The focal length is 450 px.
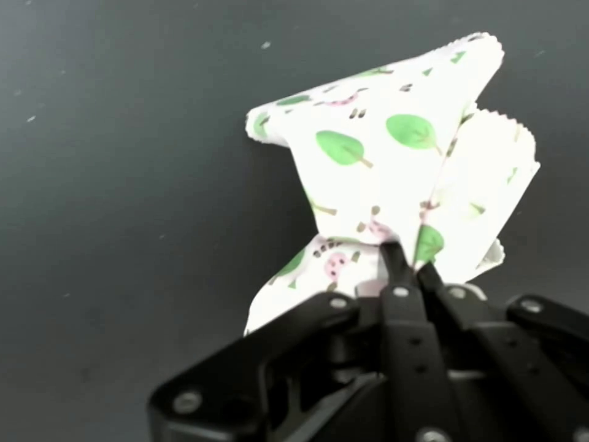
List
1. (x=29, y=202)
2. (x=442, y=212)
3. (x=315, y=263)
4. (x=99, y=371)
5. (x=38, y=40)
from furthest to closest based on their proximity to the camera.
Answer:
(x=99, y=371), (x=29, y=202), (x=38, y=40), (x=315, y=263), (x=442, y=212)

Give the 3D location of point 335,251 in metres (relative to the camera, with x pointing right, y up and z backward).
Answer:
(0.017, -0.012, -0.180)

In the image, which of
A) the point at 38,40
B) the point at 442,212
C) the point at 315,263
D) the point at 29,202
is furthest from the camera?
the point at 29,202

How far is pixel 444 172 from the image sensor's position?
15.3 centimetres

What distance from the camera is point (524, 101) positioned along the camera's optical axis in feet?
0.753

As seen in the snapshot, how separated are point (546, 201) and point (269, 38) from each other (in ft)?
0.575

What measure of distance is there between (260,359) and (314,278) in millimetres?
90

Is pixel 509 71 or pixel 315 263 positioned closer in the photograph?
pixel 315 263

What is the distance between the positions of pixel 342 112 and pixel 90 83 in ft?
0.444

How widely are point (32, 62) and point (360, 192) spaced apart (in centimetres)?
17.5

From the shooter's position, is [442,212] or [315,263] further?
[315,263]

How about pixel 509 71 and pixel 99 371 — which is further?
pixel 99 371

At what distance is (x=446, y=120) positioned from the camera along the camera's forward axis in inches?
5.97

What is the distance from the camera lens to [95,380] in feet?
0.917

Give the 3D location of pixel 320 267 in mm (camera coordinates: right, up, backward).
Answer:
(11, -19, -184)

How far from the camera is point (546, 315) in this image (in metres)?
0.112

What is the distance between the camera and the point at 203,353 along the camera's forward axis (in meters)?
0.275

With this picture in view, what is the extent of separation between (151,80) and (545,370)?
0.210 meters

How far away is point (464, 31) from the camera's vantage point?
0.718 feet

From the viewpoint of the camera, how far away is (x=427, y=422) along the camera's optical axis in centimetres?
7.1

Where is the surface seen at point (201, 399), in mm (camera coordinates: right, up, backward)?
(-18, -34, -87)

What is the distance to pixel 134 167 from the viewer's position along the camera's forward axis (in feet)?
0.788
